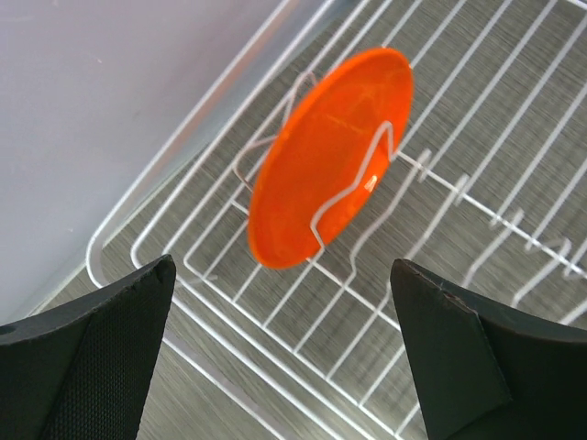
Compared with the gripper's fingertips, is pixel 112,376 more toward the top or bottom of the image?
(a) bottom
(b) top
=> (a)
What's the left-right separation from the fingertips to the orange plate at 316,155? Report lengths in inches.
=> 0.7 in right
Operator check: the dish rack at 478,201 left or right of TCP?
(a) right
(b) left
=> (a)
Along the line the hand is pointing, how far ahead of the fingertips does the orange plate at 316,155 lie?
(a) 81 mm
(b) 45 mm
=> (a)
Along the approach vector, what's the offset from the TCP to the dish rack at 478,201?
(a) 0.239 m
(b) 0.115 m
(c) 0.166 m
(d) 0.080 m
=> (b)
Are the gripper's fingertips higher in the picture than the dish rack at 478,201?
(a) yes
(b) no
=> (b)
